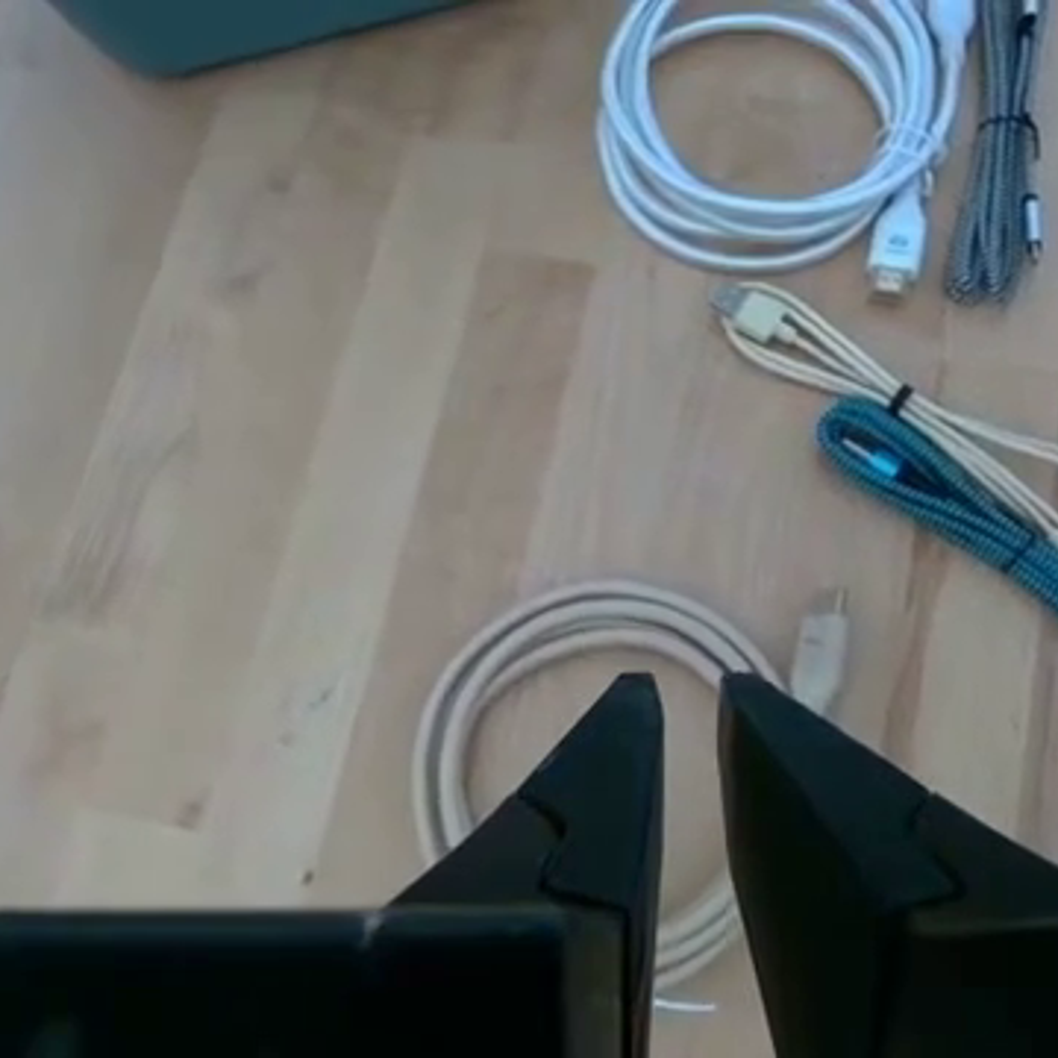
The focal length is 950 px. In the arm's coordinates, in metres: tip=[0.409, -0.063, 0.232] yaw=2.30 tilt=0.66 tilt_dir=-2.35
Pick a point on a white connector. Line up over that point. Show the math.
White connector: pixel (894, 254)
Spot straight below the gripper: (659, 799)
Offset right in the picture: about 0.097 m
Offset up in the picture: about 0.202 m
Picture right, in the arm's axes = (cos(yaw), sin(yaw)) = (cos(2.30), sin(2.30)) = (-0.666, 0.746)
Picture up, in the arm's axes = (-sin(yaw), cos(yaw)) = (-0.746, -0.666)
Move = offset right * picture right + offset up * picture up = 0.097 * (-0.666, 0.746) + 0.202 * (-0.746, -0.666) = (-0.215, -0.062) m
Goal = tip + move = (0.409, -0.063) + (-0.215, -0.062) = (0.194, -0.125) m
Distance to move = sqrt((-0.215)^2 + (-0.062)^2) = 0.224 m
Lined up before moving (within 0.02 m)? 0.224 >= 0.02, so no
